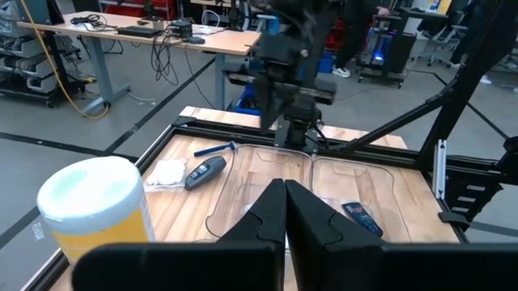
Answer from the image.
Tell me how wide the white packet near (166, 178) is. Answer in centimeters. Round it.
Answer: 8 cm
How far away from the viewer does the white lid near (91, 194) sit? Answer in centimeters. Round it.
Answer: 29 cm
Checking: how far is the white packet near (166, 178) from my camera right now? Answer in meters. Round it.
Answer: 0.62 m
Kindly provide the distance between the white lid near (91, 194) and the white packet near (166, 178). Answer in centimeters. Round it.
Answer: 33 cm
